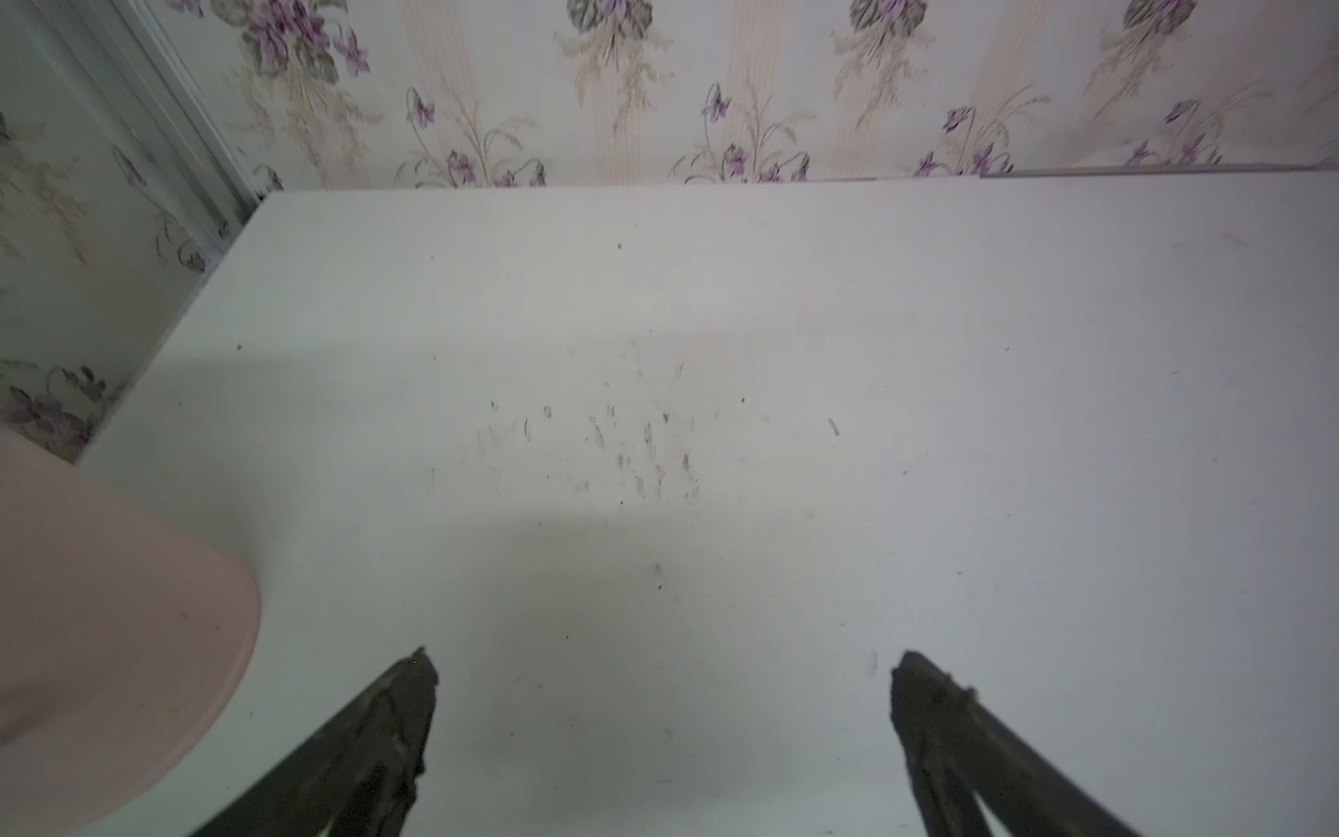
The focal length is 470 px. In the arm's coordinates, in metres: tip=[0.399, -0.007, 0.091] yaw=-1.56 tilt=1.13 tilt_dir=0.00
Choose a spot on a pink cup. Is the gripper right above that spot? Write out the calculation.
Pink cup: pixel (109, 651)
Spot straight below the gripper: (657, 733)
Error right in the picture ≈ -0.151 m
Error up in the picture ≈ 0.012 m
Picture right, in the arm's axes = (cos(yaw), sin(yaw)) = (cos(-1.56), sin(-1.56)) = (0.011, -1.000)
Picture up, in the arm's axes = (-sin(yaw), cos(yaw)) = (1.000, 0.011)
Move = error right · picture right + error up · picture up = -0.151 · (0.011, -1.000) + 0.012 · (1.000, 0.011) = (0.010, 0.151) m
Target = tip + move = (0.399, -0.007) + (0.010, 0.151) = (0.409, 0.144) m
Distance to move = √(0.010² + 0.151²) = 0.151 m
Lined up (within 0.02 m)? 0.151 ≥ 0.02, so no
